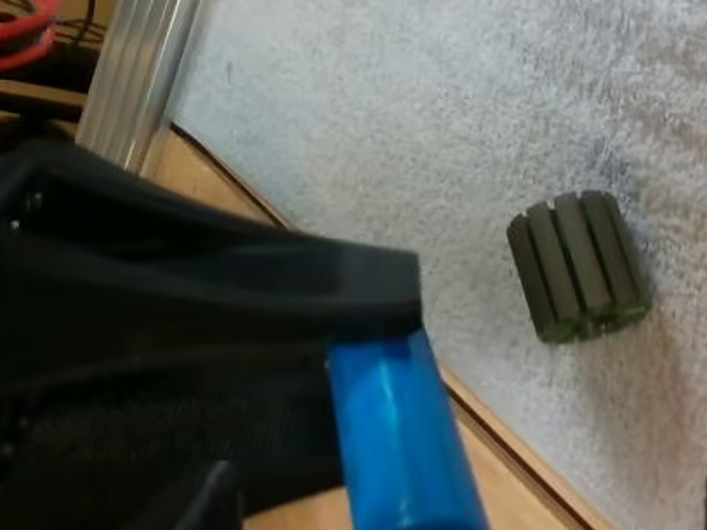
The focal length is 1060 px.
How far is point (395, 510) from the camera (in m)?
0.138
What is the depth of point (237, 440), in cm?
18.1
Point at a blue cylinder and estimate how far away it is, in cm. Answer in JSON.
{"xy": [421, 527], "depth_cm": 13.4}
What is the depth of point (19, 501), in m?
0.169
